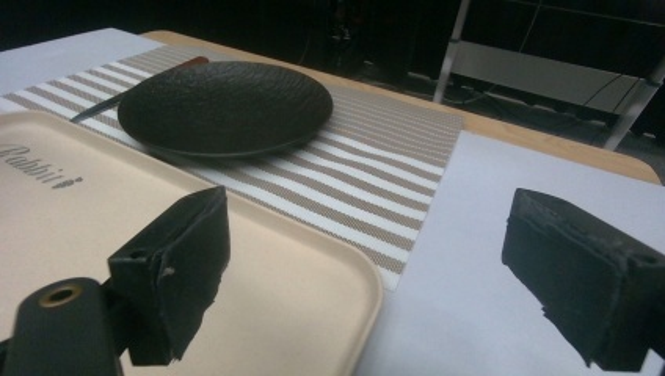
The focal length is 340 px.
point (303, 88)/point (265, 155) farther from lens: point (303, 88)
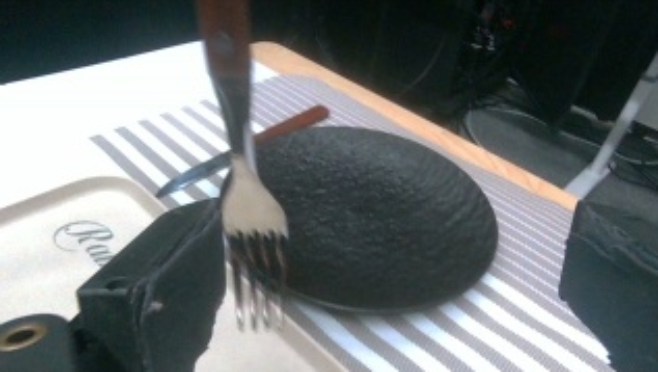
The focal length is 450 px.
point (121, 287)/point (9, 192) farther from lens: point (9, 192)
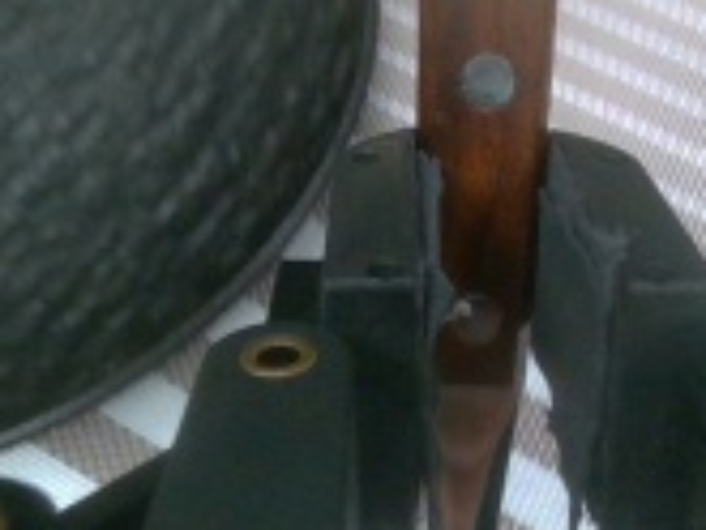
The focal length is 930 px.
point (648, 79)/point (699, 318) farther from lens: point (648, 79)
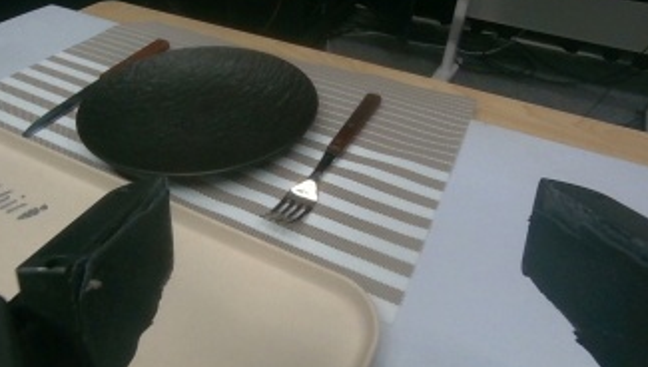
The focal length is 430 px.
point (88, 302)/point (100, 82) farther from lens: point (100, 82)
